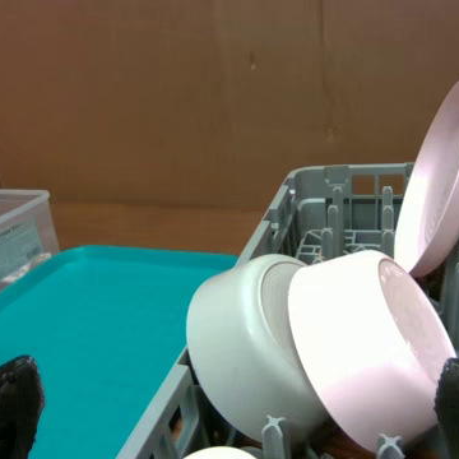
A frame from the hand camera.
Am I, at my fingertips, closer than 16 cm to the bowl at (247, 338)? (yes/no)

yes

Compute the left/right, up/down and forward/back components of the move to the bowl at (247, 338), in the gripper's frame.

0.5 cm to the right, then 7.2 cm down, then 10.2 cm forward

